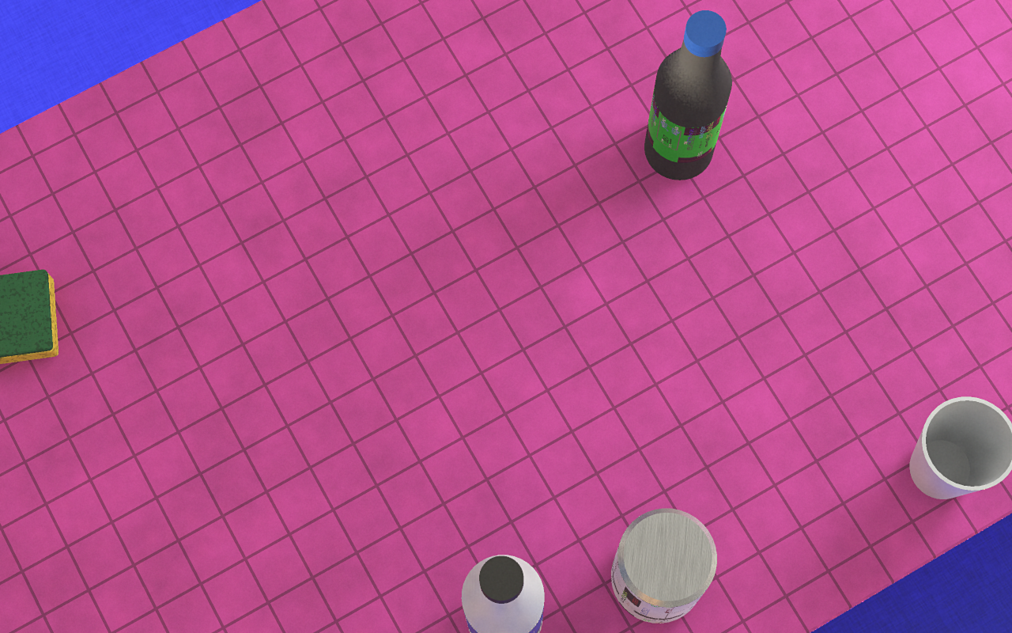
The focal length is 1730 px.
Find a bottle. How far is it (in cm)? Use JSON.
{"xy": [689, 100], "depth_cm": 133.9}
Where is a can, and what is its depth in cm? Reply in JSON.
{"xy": [663, 565], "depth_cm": 128.0}
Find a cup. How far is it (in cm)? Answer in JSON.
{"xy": [962, 449], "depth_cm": 140.9}
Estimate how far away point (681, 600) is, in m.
1.273
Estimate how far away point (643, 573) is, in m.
1.278
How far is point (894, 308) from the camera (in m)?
1.449
